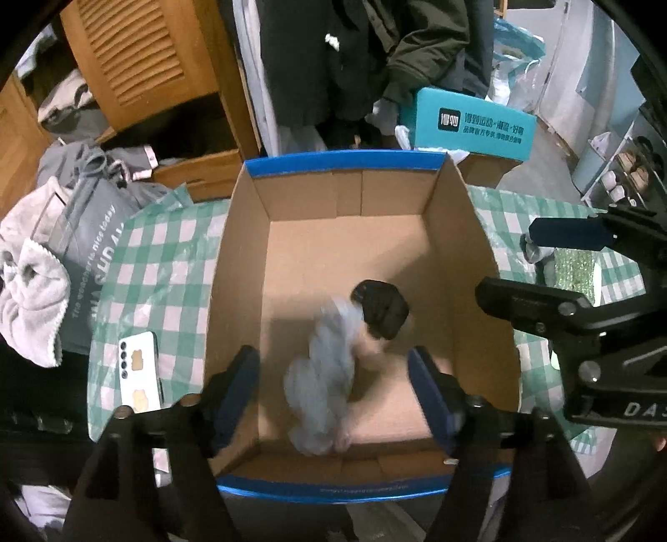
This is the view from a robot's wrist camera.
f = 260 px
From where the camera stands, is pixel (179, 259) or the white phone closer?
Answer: Going with the white phone.
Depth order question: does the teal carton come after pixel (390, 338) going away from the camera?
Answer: Yep
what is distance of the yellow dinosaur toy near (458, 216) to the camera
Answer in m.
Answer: I don't see any yellow dinosaur toy in this image.
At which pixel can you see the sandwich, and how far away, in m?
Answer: I can't answer that: there isn't a sandwich in the photo.
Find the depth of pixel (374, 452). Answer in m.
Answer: It's 0.22 m away.
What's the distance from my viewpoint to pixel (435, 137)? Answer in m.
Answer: 0.45 m, roughly.
